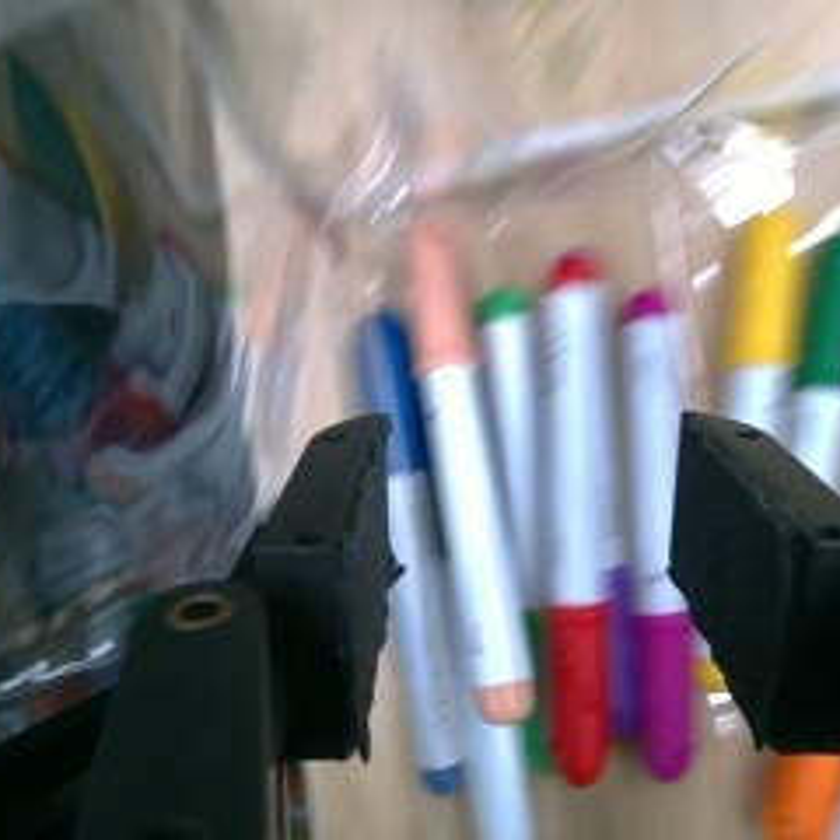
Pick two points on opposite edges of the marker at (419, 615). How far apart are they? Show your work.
True size ≈ 13.4 cm
Endpoints: (382, 312), (441, 792)
Size in the image = √((441 − 382)² + (792 − 312)²) = 484 px
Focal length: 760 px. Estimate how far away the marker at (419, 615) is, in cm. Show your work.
Depth = focal length × true size ÷ size in the image = 760 × 13.4 ÷ 484 = 21.0 cm
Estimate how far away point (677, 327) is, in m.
0.224
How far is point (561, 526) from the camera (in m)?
0.208
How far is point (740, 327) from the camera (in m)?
0.213
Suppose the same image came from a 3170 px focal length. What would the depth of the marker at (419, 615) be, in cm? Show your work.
Depth = focal length × true size ÷ size in the image = 3170 × 13.4 ÷ 484 = 87.8 cm
